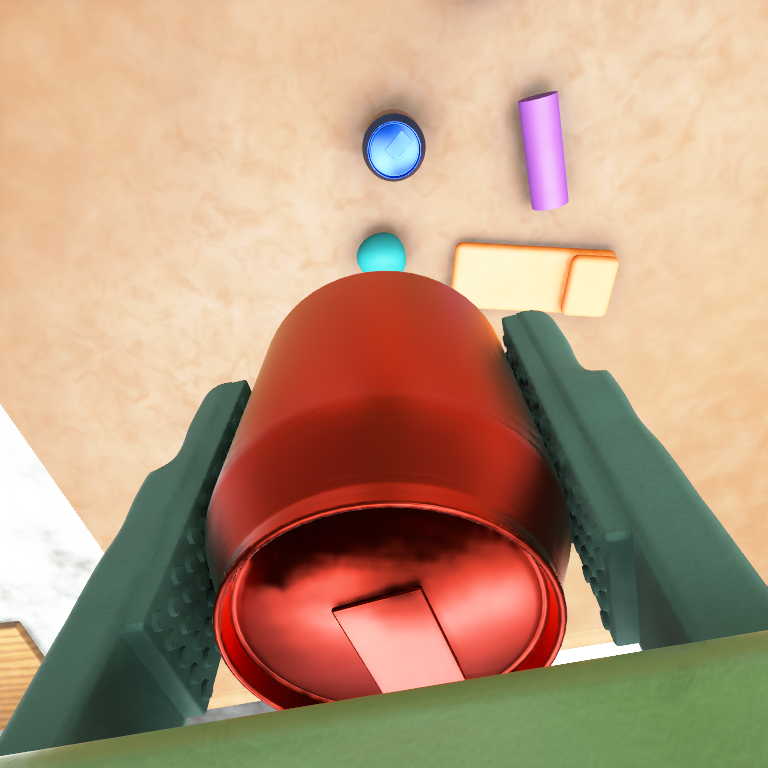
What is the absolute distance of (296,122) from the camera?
1.988ft

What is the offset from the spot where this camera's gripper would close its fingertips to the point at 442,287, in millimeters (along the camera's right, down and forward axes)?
(14, -19, -16)

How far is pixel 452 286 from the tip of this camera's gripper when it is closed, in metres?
0.56

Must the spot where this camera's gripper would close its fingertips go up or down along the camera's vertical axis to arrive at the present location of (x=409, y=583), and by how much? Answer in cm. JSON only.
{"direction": "down", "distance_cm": 3.2}

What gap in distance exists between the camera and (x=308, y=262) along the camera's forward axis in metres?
0.68

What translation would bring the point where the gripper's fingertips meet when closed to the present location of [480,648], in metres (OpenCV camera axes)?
(0.016, 0.044, -0.057)

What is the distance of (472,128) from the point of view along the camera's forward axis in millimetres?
610

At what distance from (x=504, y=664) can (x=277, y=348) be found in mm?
72

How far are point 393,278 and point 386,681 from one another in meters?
0.08

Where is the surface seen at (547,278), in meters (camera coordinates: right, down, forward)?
(0.193, -0.125, 0.674)

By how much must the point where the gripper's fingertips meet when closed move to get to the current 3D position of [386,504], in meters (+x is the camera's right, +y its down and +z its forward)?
(0.001, 0.018, -0.076)

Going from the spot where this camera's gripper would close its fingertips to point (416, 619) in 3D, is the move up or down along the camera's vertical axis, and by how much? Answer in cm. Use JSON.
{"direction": "down", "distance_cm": 3.8}

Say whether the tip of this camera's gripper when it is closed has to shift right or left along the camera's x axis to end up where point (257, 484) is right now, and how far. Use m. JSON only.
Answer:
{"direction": "left", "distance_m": 0.017}

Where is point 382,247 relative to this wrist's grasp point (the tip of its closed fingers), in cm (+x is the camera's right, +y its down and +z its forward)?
(-0.1, -14.6, 47.8)

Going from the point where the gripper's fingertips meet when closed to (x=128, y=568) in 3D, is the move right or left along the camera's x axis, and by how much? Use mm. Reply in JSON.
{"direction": "left", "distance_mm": 38}

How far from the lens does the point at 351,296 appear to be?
12.0cm

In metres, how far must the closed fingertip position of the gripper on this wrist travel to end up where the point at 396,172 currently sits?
0.45

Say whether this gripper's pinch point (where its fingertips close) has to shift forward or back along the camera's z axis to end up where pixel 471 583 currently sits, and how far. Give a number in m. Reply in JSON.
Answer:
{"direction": "back", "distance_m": 0.064}

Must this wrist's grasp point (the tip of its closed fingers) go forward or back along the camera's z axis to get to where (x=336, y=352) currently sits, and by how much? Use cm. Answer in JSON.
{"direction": "back", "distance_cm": 4.9}

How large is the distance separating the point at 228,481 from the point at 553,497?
0.05 m
